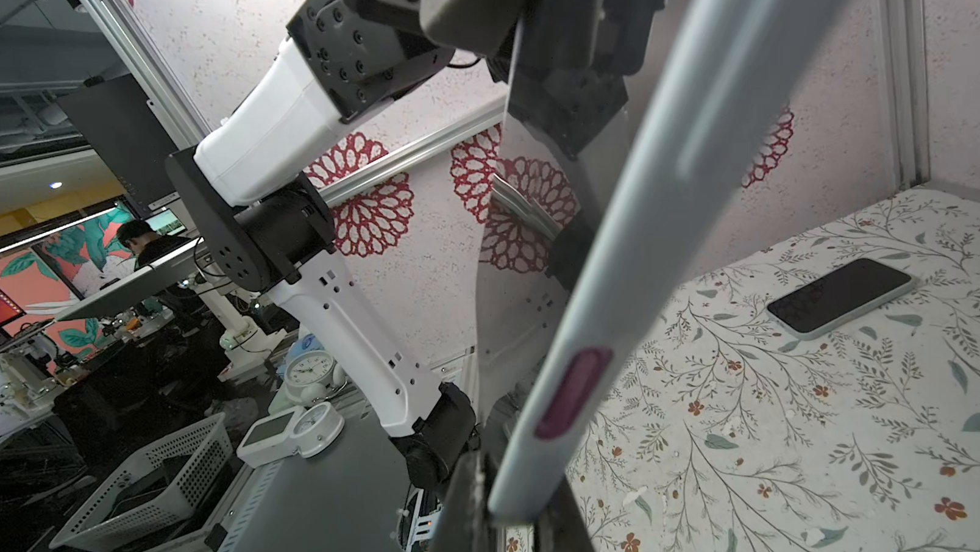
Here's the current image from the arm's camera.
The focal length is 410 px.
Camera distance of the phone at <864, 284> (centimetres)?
51.0
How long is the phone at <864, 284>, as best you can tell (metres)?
0.153
